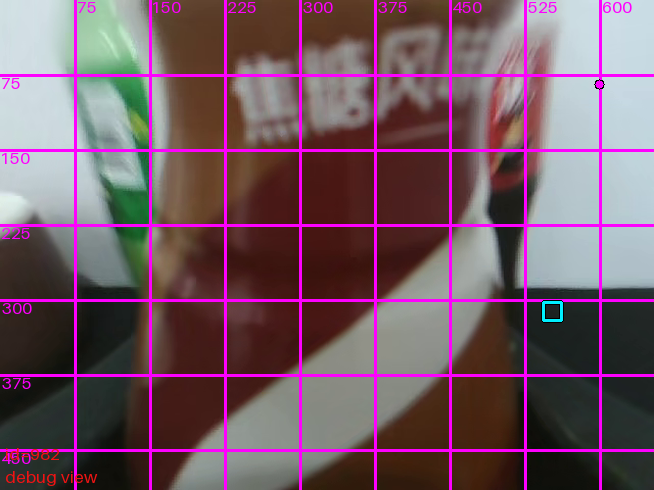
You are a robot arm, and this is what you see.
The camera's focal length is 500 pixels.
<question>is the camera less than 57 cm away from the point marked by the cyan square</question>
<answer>Yes.</answer>
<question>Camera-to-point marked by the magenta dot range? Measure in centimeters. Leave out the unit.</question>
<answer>23.1</answer>
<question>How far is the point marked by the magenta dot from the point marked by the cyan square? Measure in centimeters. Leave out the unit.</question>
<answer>11.5</answer>
